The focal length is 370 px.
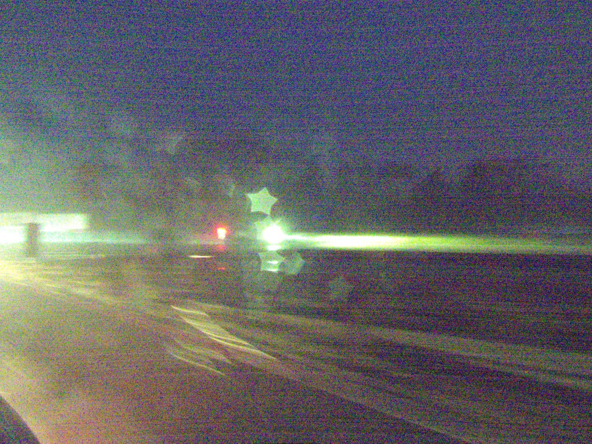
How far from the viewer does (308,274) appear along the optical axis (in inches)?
433

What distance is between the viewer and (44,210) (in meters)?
57.5

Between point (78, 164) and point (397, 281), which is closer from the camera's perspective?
point (397, 281)

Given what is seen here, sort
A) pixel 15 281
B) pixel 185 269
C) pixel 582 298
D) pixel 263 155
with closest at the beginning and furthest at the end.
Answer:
1. pixel 582 298
2. pixel 15 281
3. pixel 185 269
4. pixel 263 155

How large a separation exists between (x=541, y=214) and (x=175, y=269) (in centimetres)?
5152

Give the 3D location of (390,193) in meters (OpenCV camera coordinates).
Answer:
(19.61, -5.83, 77.17)

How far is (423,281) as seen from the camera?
9.36 meters

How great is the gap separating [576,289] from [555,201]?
48.3 meters

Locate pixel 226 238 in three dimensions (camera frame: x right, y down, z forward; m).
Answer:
(-5.33, 1.24, 28.26)

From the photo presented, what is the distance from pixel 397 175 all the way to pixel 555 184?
32.5m

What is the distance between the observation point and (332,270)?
39.6 ft

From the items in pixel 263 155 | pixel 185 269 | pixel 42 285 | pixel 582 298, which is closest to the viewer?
pixel 582 298

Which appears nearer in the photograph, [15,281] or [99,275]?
[15,281]

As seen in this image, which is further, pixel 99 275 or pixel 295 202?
pixel 295 202

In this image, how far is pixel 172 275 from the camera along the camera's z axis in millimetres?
10701

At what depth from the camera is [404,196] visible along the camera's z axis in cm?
7624

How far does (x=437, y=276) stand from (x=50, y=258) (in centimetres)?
1647

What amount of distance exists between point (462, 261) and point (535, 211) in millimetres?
48537

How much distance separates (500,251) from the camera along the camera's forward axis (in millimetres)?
9184

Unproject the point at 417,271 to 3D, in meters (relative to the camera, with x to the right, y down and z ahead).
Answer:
(3.30, 1.32, 10.13)

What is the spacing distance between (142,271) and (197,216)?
63749 millimetres

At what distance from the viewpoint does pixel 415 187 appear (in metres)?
77.3

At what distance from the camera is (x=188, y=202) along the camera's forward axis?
78.0 m
